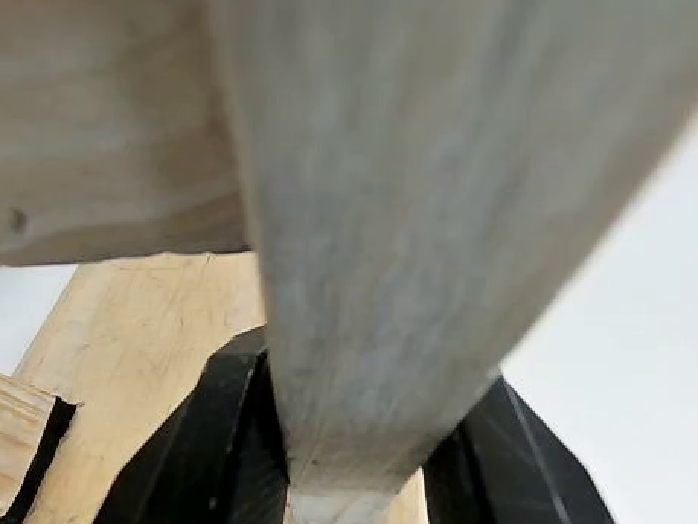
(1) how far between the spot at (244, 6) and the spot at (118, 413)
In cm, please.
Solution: approx. 15.8 centimeters
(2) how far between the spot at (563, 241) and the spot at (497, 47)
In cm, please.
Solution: approx. 2.0 centimeters
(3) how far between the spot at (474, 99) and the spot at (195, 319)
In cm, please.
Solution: approx. 16.3 centimeters
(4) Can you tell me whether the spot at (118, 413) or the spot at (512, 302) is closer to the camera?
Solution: the spot at (512, 302)
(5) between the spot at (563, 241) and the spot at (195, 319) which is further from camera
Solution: the spot at (195, 319)
